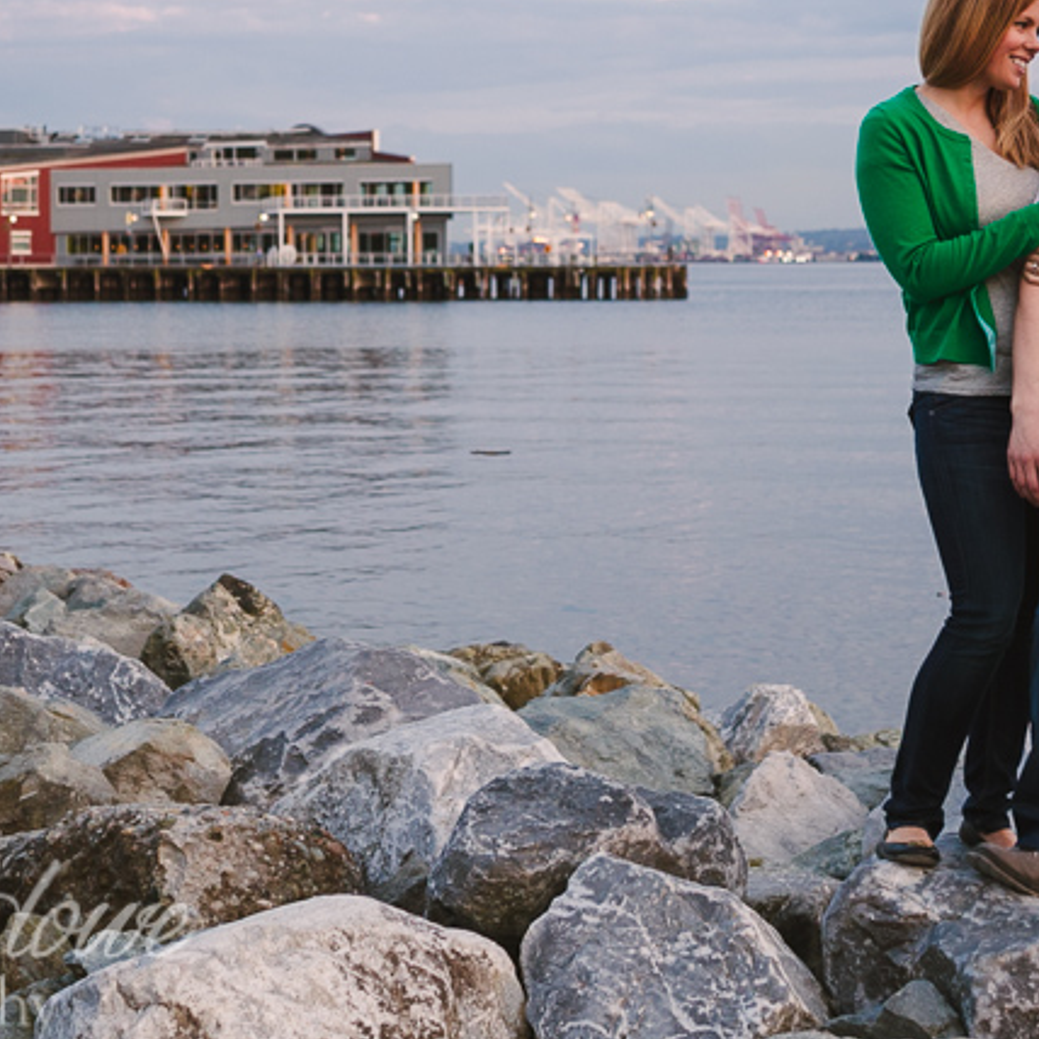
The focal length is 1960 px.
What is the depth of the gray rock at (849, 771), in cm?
643.0
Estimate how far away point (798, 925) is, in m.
4.79
